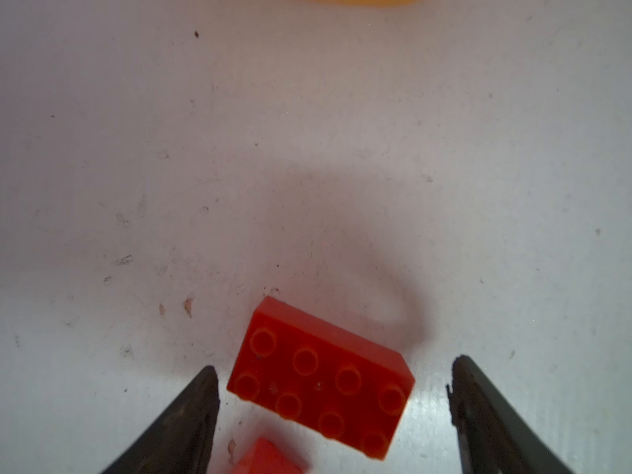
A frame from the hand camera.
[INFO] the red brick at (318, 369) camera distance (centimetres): 9.7
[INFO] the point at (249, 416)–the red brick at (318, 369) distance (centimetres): 4.8
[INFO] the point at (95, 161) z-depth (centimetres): 11.7
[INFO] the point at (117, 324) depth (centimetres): 12.0
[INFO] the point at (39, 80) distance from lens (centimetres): 11.7
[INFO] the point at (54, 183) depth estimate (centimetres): 11.9
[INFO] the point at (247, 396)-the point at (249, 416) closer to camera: point at (247, 396)
